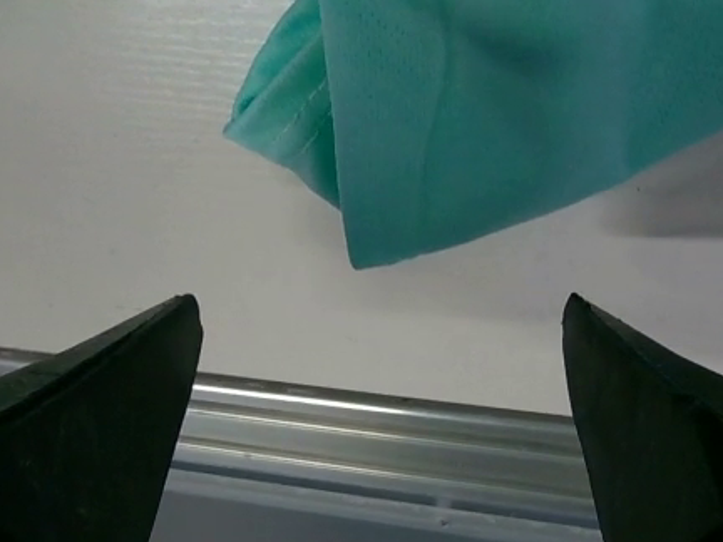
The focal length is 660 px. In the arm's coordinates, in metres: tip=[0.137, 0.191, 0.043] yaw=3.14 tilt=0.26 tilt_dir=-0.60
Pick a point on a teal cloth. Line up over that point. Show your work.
Teal cloth: at (531, 15)
Going straight down, the gripper lands at: (410, 218)
Gap right in the picture ~ 0.025 m
Gap up in the picture ~ 0.065 m
Picture right, in the arm's axes = (cos(yaw), sin(yaw)) = (cos(3.14), sin(3.14)) = (-1.000, 0.002)
Picture up, in the arm's axes = (-sin(yaw), cos(yaw)) = (-0.002, -1.000)
Move = gap right * picture right + gap up * picture up = 0.025 * (-1.000, 0.002) + 0.065 * (-0.002, -1.000) = (-0.025, -0.065) m
New position = tip + move = (0.137, 0.191) + (-0.025, -0.065) = (0.112, 0.126) m
Distance to move = sqrt((-0.025)**2 + (-0.065)**2) = 0.070 m
Lined up before moving (within 0.02 m)? 0.070 >= 0.02, so no
